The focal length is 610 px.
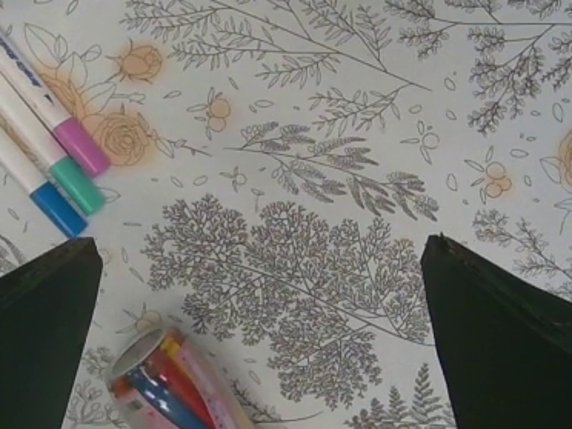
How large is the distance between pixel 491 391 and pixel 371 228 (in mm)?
204

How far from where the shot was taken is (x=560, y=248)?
0.32 m

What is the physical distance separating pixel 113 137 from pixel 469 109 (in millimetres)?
178

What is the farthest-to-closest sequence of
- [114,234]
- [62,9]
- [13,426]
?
1. [114,234]
2. [62,9]
3. [13,426]

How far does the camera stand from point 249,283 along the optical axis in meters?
0.32

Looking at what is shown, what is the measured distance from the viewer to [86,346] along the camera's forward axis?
12.62 inches

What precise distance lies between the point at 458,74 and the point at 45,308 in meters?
0.24

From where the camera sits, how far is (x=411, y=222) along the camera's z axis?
1.021 ft

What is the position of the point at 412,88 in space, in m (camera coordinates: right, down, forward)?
(0.062, -0.062, 0.297)

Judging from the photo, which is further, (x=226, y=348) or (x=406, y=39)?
(x=226, y=348)

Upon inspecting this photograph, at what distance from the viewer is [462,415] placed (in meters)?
0.12

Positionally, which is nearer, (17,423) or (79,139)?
(17,423)

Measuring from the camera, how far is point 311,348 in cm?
32.4

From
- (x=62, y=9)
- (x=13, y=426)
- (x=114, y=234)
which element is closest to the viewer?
(x=13, y=426)

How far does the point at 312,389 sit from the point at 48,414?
227mm

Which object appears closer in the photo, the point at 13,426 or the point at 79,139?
the point at 13,426

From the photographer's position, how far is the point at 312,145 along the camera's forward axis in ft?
0.99

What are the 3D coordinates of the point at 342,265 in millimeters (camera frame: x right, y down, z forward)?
(29, 26, 315)

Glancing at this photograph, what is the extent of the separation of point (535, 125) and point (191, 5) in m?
0.18

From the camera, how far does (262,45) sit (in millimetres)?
290

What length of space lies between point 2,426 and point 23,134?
0.22 metres

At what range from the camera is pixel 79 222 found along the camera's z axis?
0.989 ft

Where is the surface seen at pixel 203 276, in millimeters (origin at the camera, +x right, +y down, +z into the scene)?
(-43, 31, 314)
